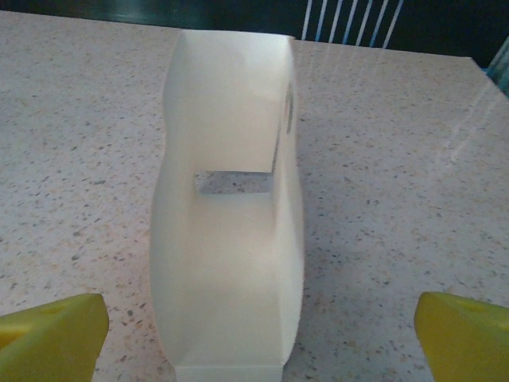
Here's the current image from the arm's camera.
How far must the arm move sideways so the gripper is aligned with the white holder at 231,263? Tell me briefly.
About 0.7 inches left.

Would moving the gripper 6.1 inches in its pointing direction leave it still before the white holder at 231,263?
nope

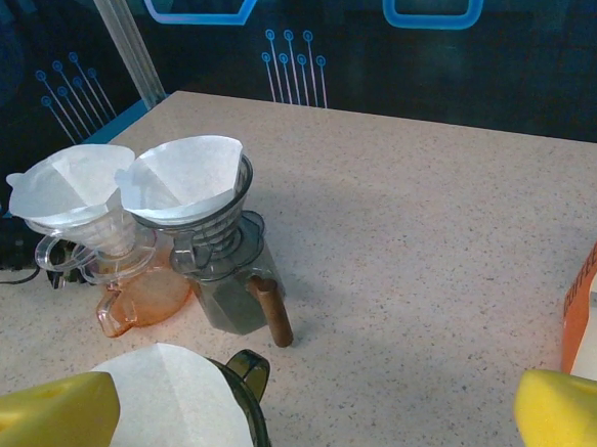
How far must the arm move sideways so the gripper is aligned with the grey dripper at 220,270? Tell me briefly.
About 3.1 inches left.

Would moving the gripper 4 inches in its pointing direction leave it still before the grey dripper at 220,270?
yep

